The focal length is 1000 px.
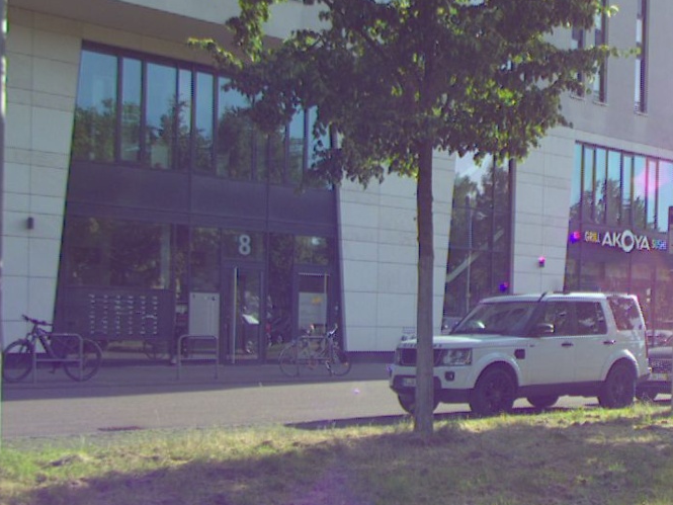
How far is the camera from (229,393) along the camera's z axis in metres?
17.5

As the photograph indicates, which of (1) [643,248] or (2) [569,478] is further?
(1) [643,248]

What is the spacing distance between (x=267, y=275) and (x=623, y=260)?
14736mm

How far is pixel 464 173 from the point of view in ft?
97.4

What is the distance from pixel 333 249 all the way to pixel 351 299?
136 cm

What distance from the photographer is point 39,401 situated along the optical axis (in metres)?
15.6

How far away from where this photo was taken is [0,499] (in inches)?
293

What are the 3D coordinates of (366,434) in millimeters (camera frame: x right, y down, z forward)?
(347, 1907, 10828)

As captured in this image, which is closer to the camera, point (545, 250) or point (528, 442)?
point (528, 442)

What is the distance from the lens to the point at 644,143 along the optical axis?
1346 inches

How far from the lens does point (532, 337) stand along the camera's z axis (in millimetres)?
14685

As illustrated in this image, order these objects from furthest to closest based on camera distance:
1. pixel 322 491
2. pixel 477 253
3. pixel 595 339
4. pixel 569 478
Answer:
pixel 477 253 > pixel 595 339 > pixel 569 478 > pixel 322 491

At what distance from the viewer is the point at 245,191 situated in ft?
81.9

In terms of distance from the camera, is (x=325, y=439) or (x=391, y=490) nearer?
(x=391, y=490)

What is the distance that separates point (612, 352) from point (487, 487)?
8.21m

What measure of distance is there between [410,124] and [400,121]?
0.11 m

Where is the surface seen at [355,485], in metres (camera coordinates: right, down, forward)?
(0.17, 1.84, 8.16)

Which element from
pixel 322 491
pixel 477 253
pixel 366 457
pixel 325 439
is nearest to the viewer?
pixel 322 491

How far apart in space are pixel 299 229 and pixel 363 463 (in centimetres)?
1682

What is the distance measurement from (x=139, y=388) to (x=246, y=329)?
9.12 metres

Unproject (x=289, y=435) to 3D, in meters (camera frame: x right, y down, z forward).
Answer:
(-0.49, 1.91, 10.87)

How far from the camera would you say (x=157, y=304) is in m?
23.5

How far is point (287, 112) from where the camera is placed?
11109 millimetres
